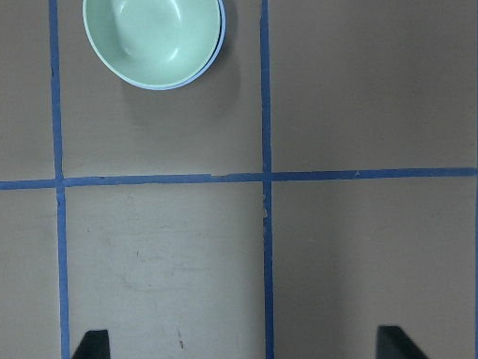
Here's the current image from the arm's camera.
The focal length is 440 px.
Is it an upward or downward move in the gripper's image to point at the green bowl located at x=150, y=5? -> Should be up.
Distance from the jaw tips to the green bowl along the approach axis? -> About 351mm, forward only.
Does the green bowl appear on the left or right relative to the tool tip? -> Looks like left.
